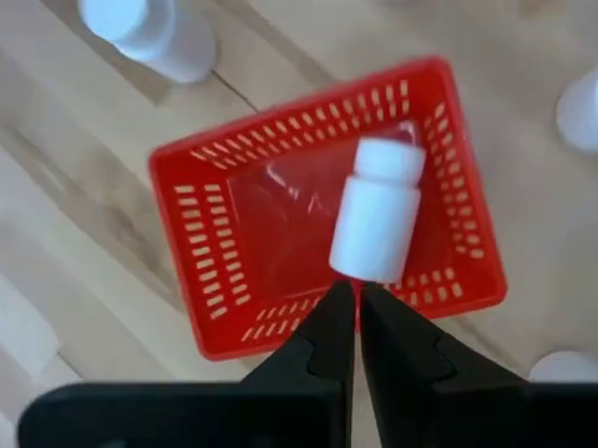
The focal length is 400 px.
Question: depth from camera for the point at column 541, row 197
Answer: 0.22 m

Question: Camera distance of the point at column 439, row 299?
Answer: 0.19 m

Question: Answer this for the image: the point at column 358, row 51 closer to the camera than the point at column 267, row 115? Reply YES or NO.
Answer: NO

Question: Length of the straight line joining the point at column 11, row 316 and the point at column 439, row 299?
Answer: 0.31 m

Question: Guess how far the point at column 219, row 264 is from the lens.
Answer: 0.23 m

Question: which is deeper the point at column 191, row 283 or the point at column 11, row 316
Answer: the point at column 11, row 316

